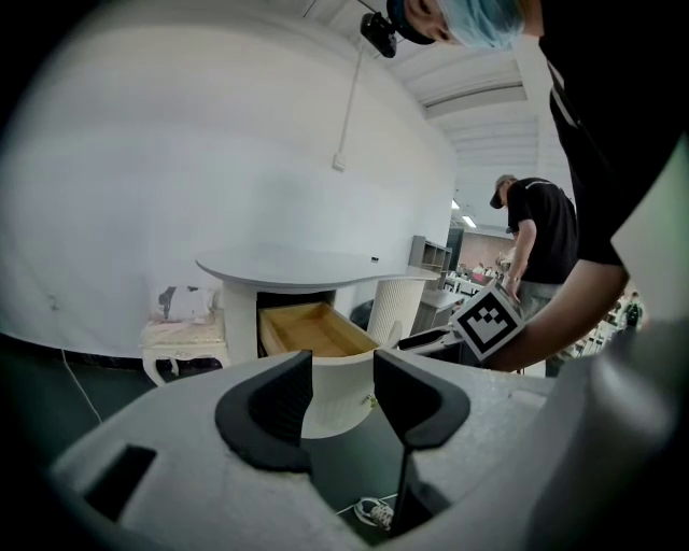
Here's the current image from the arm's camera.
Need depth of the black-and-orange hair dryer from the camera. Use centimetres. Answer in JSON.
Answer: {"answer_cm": null}
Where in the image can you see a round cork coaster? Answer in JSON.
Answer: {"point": null}
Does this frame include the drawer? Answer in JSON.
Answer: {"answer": true}
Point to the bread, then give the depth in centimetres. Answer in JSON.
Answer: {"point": null, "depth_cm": null}
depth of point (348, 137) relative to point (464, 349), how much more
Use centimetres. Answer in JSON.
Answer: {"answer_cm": 73.8}
